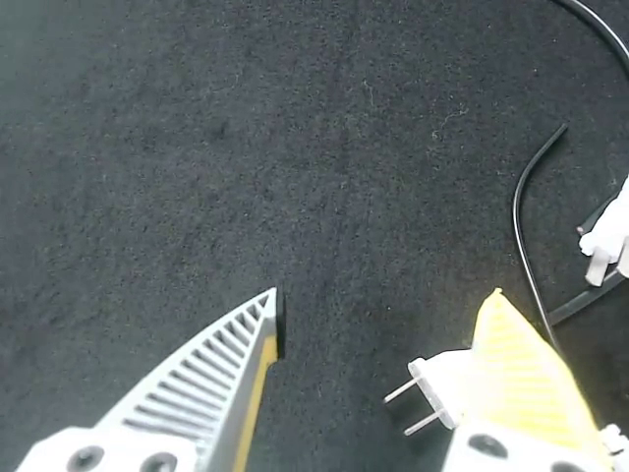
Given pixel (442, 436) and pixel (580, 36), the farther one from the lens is pixel (580, 36).
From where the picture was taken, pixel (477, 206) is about 18.6 cm away.
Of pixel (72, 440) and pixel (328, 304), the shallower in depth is pixel (72, 440).
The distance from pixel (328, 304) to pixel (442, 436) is 6.1 cm.
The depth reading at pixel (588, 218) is 17.7 cm.
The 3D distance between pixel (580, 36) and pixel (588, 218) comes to 9.8 cm.
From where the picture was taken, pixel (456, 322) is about 16.9 cm away.
